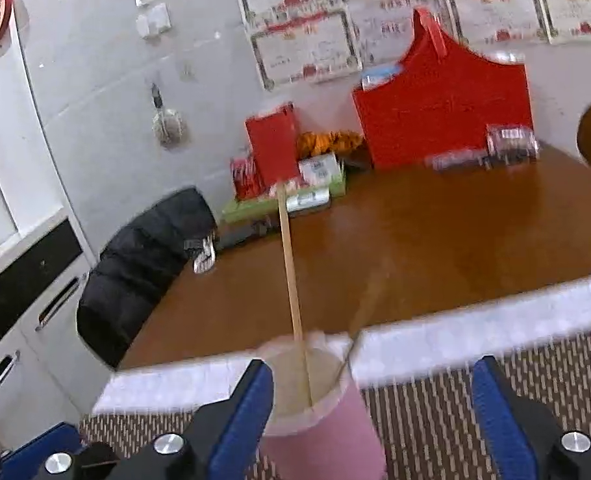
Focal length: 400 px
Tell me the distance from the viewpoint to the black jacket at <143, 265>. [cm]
77.0 centimetres, roughly.
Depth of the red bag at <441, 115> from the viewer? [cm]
Its depth is about 82.5 centimetres.
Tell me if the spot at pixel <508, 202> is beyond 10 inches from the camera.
yep
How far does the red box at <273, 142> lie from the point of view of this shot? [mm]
It's about 974 millimetres away.
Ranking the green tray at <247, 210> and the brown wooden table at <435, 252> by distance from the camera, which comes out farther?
the green tray
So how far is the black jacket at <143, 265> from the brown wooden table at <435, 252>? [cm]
About 56.0 centimetres.
